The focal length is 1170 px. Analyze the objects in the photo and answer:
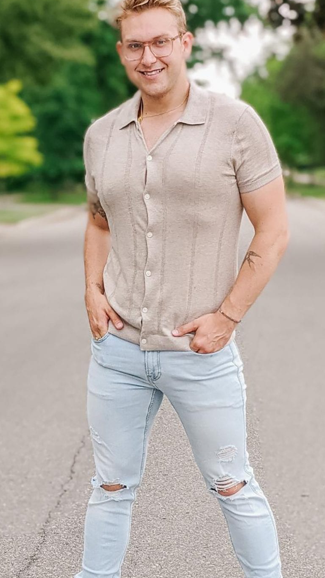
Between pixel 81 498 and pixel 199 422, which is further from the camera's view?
pixel 81 498

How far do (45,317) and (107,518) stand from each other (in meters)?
8.40

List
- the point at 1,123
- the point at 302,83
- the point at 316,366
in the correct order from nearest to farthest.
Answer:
the point at 316,366, the point at 1,123, the point at 302,83

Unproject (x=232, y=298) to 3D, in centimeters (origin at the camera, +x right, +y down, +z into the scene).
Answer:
(20, 3, 335)

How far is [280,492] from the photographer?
218 inches

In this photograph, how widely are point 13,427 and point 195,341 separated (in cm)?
379

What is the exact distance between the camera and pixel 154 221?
3.35 meters

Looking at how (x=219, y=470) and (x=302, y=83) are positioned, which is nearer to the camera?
(x=219, y=470)

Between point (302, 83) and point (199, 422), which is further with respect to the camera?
point (302, 83)

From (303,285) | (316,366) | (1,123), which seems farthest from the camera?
(1,123)

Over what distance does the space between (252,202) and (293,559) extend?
1.83m

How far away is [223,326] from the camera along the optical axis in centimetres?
334

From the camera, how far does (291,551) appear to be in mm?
4675

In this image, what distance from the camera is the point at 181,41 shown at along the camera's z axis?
11.0 feet

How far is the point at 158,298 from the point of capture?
11.1 ft

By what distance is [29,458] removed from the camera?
6193 millimetres

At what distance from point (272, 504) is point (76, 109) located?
4503 centimetres

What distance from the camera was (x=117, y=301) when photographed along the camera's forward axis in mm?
3476

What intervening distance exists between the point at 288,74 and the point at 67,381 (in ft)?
153

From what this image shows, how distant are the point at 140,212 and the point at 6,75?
2323cm

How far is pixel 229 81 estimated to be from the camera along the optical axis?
47.7m

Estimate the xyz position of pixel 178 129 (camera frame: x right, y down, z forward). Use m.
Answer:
(0.04, -0.45, 3.32)

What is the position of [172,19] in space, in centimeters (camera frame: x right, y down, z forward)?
(3, -76, 332)
